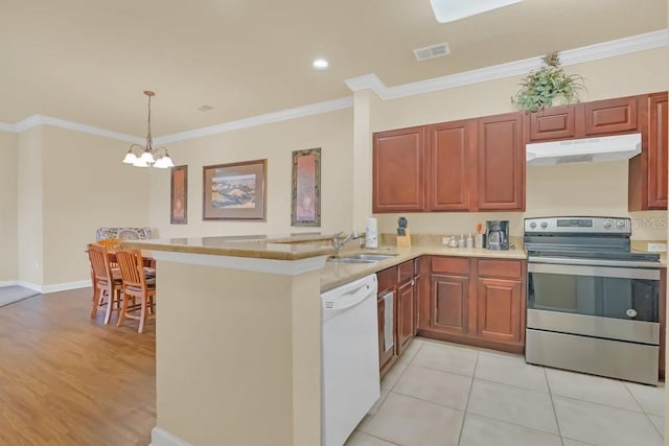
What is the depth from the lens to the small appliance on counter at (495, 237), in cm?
322.7
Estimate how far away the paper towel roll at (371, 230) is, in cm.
338.3
